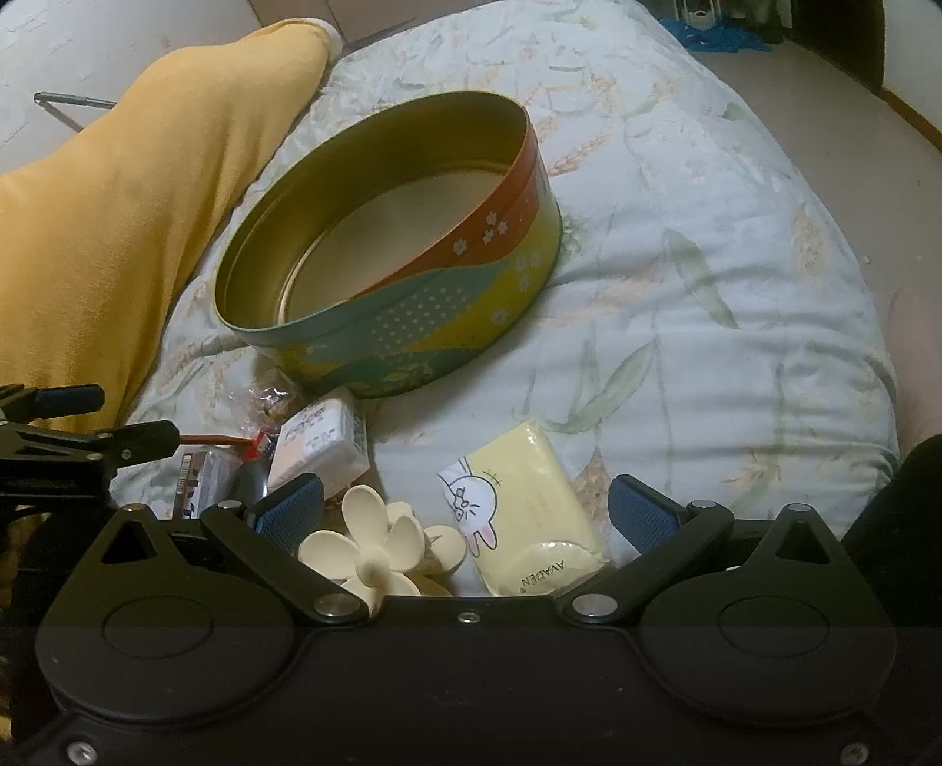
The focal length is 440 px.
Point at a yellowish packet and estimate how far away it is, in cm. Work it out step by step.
Pixel: (521, 519)
Edges: (468, 545), (572, 490)
Size in pixels = √((572 − 468)² + (545 − 490)²) = 118 px
Physical size ≈ 5.7 cm
Distance = focal length × physical size ÷ size in pixels = 440 × 5.7 ÷ 118 = 21.3 cm
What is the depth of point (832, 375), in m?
0.198
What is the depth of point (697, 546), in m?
0.070
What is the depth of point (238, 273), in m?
0.382
